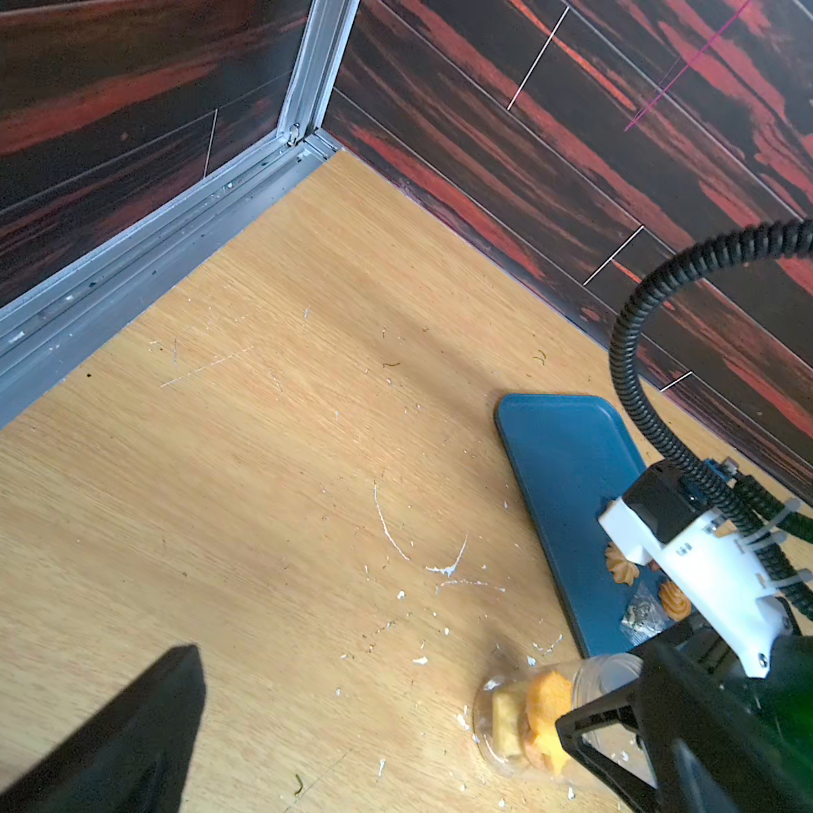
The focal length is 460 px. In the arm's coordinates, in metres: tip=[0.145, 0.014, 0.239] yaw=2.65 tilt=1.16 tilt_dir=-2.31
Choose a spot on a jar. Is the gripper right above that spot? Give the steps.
Jar: at (527, 709)
Spot straight below the gripper: (214, 730)
Gap right in the picture ≈ 0.188 m
Gap up in the picture ≈ 0.012 m
Picture right, in the arm's axes = (cos(yaw), sin(yaw)) = (cos(2.65), sin(2.65)) = (-0.882, 0.472)
Picture up, in the arm's axes = (-sin(yaw), cos(yaw)) = (-0.472, -0.882)
Move = gap right × picture right + gap up × picture up = 0.188 × (-0.882, 0.472) + 0.012 × (-0.472, -0.882) = (-0.171, 0.078) m
New position = tip + move = (0.145, 0.014) + (-0.171, 0.078) = (-0.026, 0.092) m
Length of the move = √((-0.171)² + 0.078²) = 0.188 m
Lined up (within 0.02 m)? 0.188 ≥ 0.02, so no
